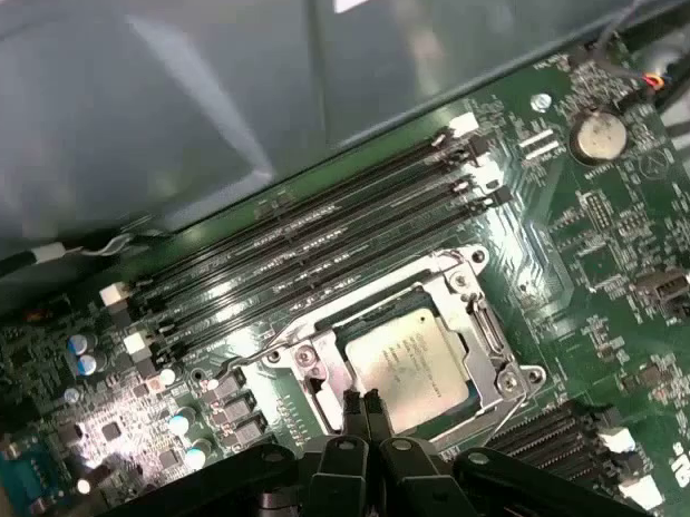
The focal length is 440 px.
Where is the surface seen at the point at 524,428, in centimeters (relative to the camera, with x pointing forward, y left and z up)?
(18.4, -7.5, -7.1)

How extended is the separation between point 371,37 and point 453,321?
11.6cm

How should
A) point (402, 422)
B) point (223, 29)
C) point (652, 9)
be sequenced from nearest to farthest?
point (223, 29)
point (402, 422)
point (652, 9)

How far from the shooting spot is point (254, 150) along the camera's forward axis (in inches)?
5.44

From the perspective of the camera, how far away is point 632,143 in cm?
18.8

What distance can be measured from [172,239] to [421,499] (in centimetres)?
14.2

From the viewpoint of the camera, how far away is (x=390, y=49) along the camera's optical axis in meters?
0.109

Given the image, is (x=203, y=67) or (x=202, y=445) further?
(x=202, y=445)

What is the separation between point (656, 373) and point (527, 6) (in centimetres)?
15.7

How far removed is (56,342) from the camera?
183mm

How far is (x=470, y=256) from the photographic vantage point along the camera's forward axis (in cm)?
18.5

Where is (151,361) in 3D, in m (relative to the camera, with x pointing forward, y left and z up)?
(0.165, 0.073, -0.039)

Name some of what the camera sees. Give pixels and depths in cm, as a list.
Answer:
- motherboard (610, 244): 18.8 cm

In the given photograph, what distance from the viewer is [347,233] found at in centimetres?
18.4

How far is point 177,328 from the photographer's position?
0.180 metres

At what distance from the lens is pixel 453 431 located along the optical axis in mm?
184

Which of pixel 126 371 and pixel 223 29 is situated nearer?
pixel 223 29

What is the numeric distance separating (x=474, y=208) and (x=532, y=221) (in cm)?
2.6
